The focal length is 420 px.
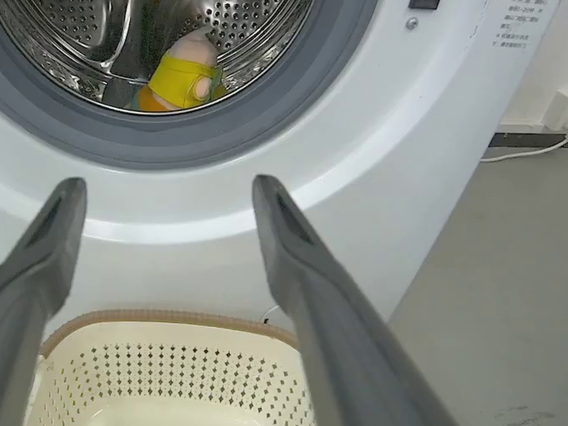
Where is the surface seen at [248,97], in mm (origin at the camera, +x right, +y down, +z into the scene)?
(-35, -114, 407)

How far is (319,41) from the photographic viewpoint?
0.343m

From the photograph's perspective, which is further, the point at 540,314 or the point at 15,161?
the point at 540,314

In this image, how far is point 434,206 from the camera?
460 millimetres

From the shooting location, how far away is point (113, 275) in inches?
17.35

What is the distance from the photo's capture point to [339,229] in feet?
1.497

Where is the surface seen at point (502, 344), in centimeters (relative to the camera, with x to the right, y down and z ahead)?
(31.5, 19.4, 72.8)

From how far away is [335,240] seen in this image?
1.533ft

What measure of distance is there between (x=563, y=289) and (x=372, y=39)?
0.687m

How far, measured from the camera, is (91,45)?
23.84 inches

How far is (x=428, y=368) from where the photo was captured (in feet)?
2.189

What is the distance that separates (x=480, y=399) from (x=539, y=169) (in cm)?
67.2

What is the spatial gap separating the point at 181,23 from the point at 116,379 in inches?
21.40

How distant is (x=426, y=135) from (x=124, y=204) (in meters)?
0.289

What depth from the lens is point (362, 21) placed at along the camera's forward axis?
1.091 ft

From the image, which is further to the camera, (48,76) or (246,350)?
(246,350)

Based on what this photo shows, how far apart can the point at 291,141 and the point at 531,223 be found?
740mm

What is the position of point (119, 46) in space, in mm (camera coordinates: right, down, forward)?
(-272, -280, 635)

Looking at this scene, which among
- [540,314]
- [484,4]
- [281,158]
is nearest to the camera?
[484,4]

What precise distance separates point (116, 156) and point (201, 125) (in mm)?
91

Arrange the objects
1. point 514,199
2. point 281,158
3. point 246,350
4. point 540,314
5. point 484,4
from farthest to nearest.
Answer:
point 514,199
point 540,314
point 246,350
point 281,158
point 484,4

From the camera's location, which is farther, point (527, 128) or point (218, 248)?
point (527, 128)

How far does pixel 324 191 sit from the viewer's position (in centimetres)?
42.4
